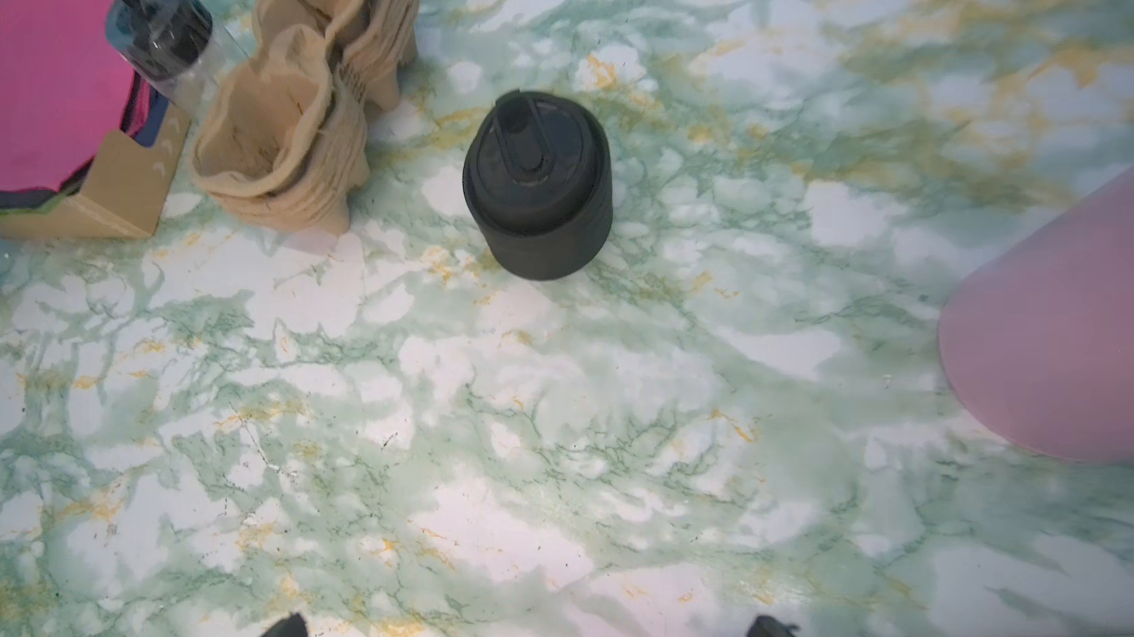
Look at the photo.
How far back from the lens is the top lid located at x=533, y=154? 0.253 m
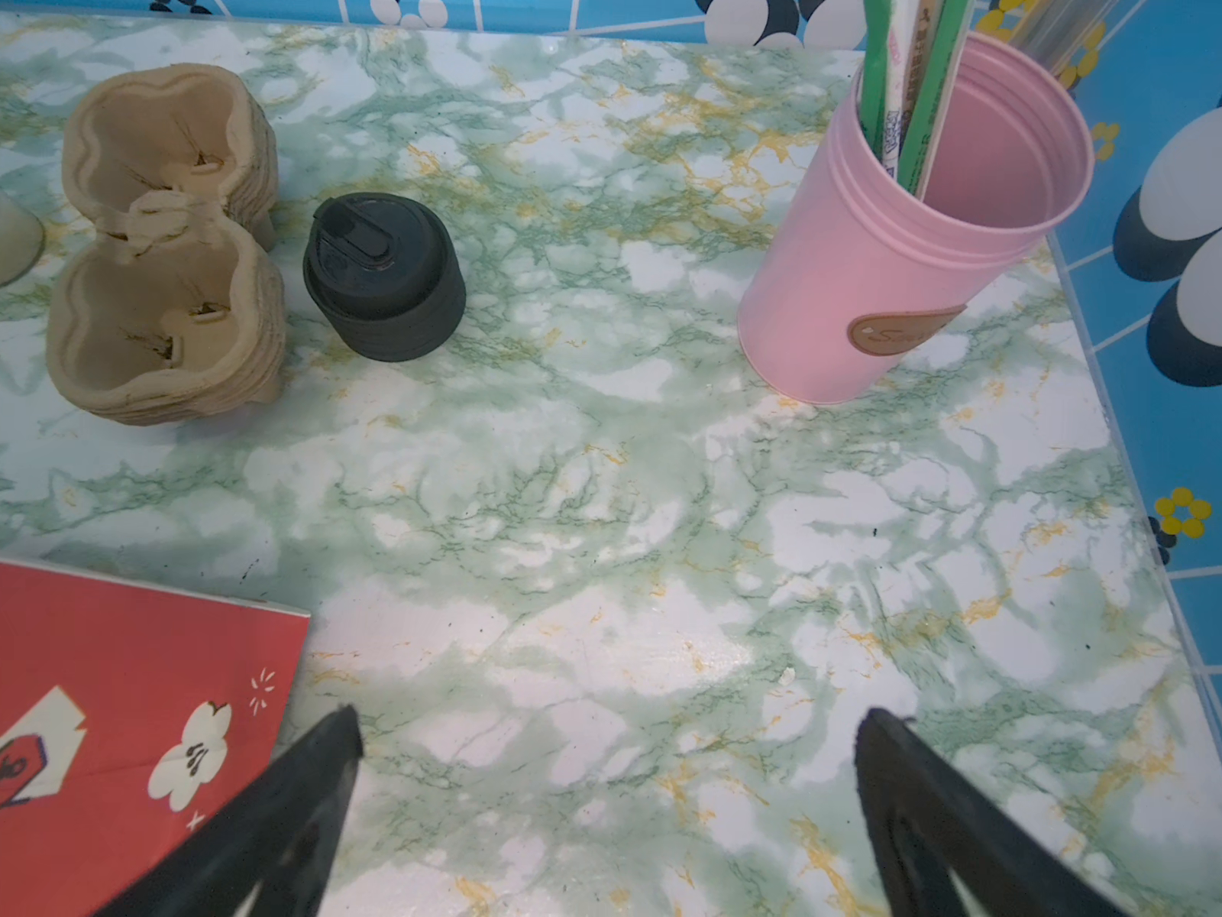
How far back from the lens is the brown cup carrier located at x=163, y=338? 0.306 m
